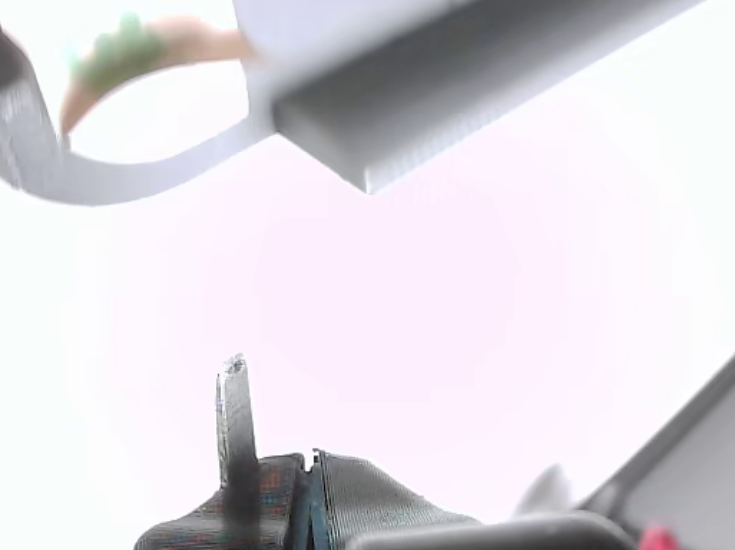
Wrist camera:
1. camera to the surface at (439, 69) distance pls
146 millimetres.
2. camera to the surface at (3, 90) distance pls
88 millimetres.
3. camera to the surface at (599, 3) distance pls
158 millimetres.
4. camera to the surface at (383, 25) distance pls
149 millimetres.
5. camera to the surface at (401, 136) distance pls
137 millimetres.
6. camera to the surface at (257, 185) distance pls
173 millimetres.
